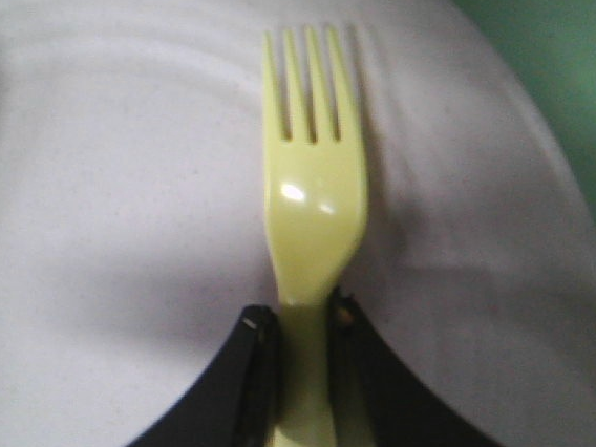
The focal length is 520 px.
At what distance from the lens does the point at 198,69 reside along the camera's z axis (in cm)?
12.2

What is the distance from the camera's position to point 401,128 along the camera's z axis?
11.8cm

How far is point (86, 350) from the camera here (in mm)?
139

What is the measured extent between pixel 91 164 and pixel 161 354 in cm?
5.2

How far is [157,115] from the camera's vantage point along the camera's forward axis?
4.91 inches

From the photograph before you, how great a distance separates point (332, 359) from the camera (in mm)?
111

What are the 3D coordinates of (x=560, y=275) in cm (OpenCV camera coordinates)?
(6.0, 1.2, 11.9)

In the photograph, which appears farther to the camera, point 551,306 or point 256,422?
point 551,306

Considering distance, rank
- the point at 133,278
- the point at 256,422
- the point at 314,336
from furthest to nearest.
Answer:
the point at 133,278 > the point at 314,336 > the point at 256,422

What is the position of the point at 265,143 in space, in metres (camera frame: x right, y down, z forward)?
(-0.007, -0.018, 0.115)

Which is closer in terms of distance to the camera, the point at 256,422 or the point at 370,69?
the point at 256,422

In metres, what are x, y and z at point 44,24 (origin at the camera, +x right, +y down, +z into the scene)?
(-0.061, -0.048, 0.122)

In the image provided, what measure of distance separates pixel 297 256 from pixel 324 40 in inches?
1.91

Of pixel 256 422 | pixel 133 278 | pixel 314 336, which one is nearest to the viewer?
pixel 256 422

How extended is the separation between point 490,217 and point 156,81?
85 mm

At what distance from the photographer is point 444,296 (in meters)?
0.128

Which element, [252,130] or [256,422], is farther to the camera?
[252,130]

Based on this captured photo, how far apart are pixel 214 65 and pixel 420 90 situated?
0.158ft

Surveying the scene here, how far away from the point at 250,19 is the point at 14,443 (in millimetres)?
130

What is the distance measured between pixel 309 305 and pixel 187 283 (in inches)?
1.45

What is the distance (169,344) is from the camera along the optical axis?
13.7 cm

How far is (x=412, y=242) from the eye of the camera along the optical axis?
126 millimetres

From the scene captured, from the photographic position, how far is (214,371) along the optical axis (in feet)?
0.281
